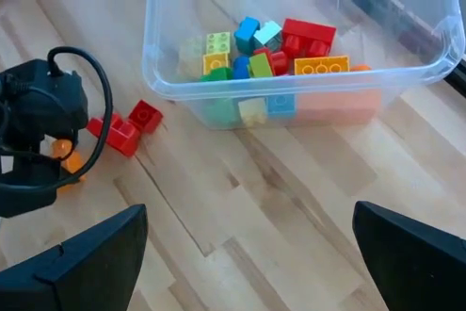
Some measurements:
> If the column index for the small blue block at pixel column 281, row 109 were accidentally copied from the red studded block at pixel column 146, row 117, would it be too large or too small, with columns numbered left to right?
Too small.
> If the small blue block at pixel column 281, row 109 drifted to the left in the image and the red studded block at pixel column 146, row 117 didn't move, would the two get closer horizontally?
Yes.
